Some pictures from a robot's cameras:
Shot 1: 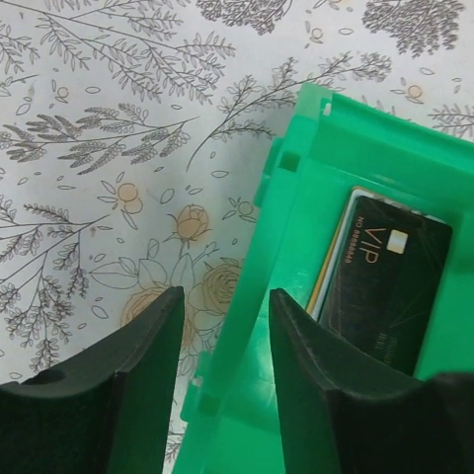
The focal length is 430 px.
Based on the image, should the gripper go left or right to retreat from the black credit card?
Left.

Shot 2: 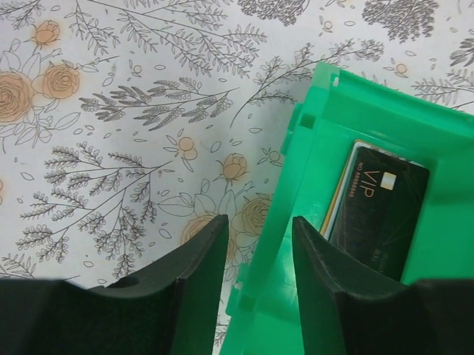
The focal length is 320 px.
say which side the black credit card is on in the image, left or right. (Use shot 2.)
Right.

